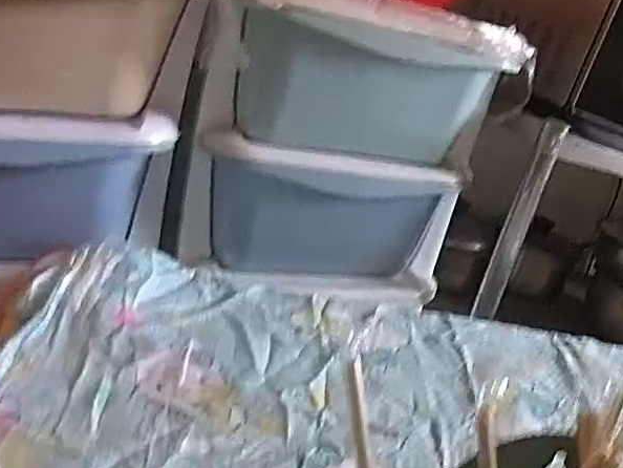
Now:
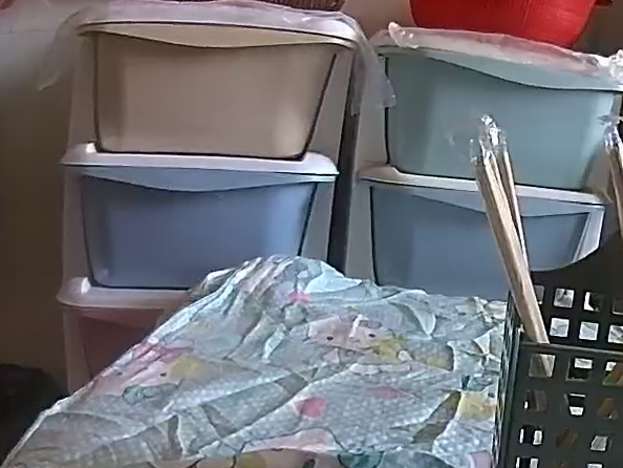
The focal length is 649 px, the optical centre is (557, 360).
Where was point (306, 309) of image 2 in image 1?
[135, 337]
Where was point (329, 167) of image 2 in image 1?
[169, 131]
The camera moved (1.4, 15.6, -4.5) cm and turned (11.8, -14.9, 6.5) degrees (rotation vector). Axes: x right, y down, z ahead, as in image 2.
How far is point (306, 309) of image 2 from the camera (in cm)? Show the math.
Match in image 1: (135, 337)
Lens distortion: too large to triangulate
Depth by eye ≈ 54.5 cm
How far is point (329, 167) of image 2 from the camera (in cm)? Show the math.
Match in image 1: (169, 131)
Lens distortion: too large to triangulate
Depth by eye ≈ 70.3 cm
